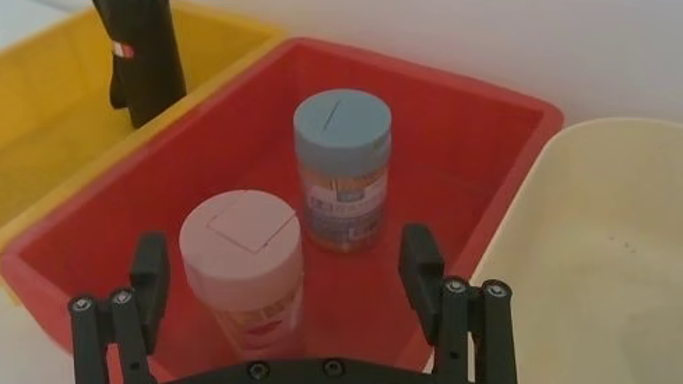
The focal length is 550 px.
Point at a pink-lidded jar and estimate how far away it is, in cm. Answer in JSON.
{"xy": [239, 239], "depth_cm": 21.8}
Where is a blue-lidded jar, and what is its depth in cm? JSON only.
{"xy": [341, 126], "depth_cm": 27.2}
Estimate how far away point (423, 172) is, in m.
0.357
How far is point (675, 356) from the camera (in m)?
0.249
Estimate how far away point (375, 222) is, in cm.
30.2
